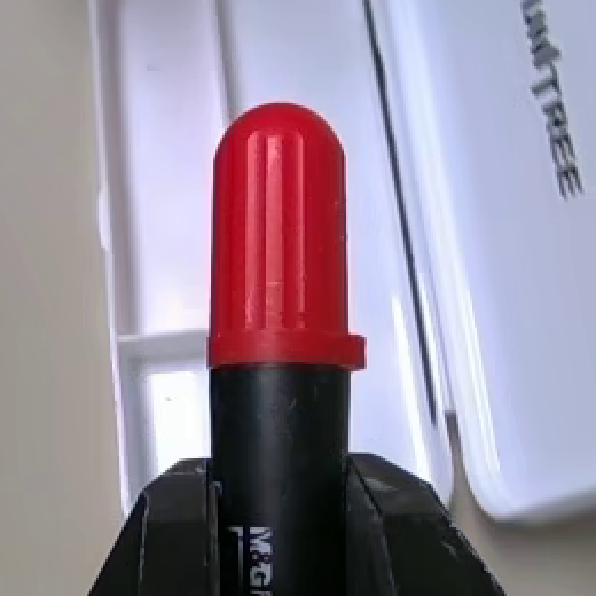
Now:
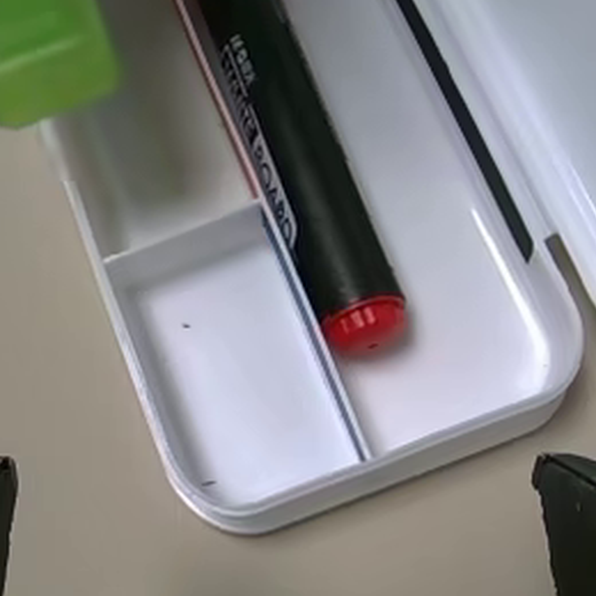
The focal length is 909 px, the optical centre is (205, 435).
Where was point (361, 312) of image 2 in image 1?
hidden
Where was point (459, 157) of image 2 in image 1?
[410, 327]
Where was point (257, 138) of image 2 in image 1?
hidden
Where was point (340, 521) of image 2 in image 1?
hidden
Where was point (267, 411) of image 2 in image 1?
hidden
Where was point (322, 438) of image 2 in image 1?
hidden
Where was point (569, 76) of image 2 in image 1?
[495, 301]
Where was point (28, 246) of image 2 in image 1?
[67, 302]
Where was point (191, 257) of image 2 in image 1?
[187, 350]
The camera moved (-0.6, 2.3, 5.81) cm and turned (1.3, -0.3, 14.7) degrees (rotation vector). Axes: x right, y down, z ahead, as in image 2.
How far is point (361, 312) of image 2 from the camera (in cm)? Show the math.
In image 1: hidden, so can't triangulate
Estimated depth ~ 18.0 cm
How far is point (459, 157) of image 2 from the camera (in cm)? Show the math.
In image 1: (410, 327)
Lens distortion: small
With the camera's turn undone = (410, 327) rotated by (-1.3, 0.3, -14.7) degrees = (383, 299)
Parallax in y = 299 - 157 = 142 px
Pixels from centre = 299 - 435 = -136 px
Depth = (focal length * move down - pixels from centre * move ahead) / parallax = (909 * 2.3 - (-136) * 5.81) / 142 = (2090.7 - (-790.16)) / 142 = 2880.86 / 142 = 20.3 cm
